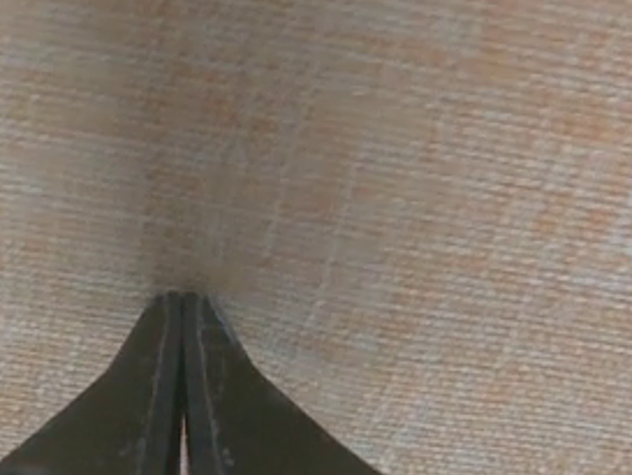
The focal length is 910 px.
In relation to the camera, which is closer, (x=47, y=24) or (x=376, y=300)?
(x=47, y=24)

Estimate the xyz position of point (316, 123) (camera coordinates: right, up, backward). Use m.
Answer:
(0.000, 0.016, -0.128)

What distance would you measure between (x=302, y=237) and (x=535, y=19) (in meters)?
0.04

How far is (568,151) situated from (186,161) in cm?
5.3

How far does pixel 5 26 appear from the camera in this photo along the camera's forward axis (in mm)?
120

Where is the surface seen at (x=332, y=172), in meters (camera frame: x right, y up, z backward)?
(0.002, 0.009, -0.132)

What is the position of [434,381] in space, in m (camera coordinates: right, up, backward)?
(0.018, -0.022, -0.147)

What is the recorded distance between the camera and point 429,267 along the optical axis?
5.45 inches

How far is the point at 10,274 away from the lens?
0.455 feet

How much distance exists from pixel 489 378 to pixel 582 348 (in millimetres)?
14

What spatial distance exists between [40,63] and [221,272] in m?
0.04

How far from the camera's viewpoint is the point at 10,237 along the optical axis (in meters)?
0.14

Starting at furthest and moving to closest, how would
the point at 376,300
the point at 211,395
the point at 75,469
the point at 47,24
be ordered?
1. the point at 376,300
2. the point at 47,24
3. the point at 211,395
4. the point at 75,469

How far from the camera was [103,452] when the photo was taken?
8.2cm

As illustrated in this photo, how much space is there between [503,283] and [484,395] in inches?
0.78

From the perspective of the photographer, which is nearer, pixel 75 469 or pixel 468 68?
pixel 75 469

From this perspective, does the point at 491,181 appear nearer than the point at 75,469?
No

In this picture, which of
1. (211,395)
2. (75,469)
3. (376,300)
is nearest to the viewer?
(75,469)

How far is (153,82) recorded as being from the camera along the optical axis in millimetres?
124

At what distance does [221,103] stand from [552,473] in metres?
0.08

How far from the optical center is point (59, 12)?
11.9 cm

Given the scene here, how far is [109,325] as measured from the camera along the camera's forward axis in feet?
0.47

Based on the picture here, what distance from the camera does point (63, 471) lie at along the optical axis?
0.253ft
